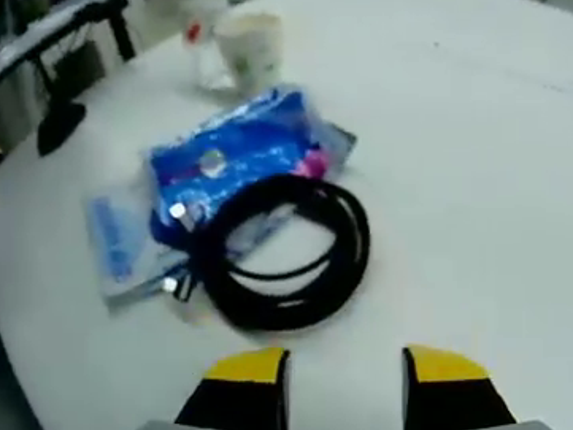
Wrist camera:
Query: Is the spot at pixel column 107, row 321 nearer than 8 cm to the camera or not?
Result: No
Query: Tell me the distance from the viewpoint to the spot at pixel column 164, row 221.
Result: 21.6 cm
Query: Camera-wise, the spot at pixel column 130, row 275 or the spot at pixel column 297, row 365, which is closer?
Result: The spot at pixel column 297, row 365
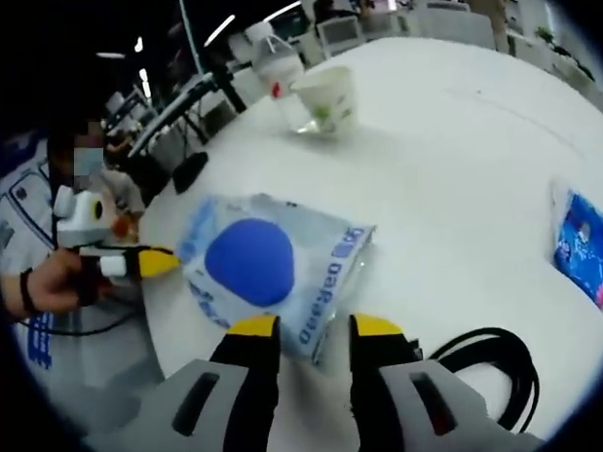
Query: Is the spot at pixel column 356, row 68 nearer than 27 cm to the camera or not?
Result: No
Query: Tell me the distance from the viewpoint to the spot at pixel column 278, row 73.
Result: 20.2 cm
Query: Camera-wise, the spot at pixel column 356, row 176 or the spot at pixel column 452, row 201, which is closer?
Result: The spot at pixel column 452, row 201
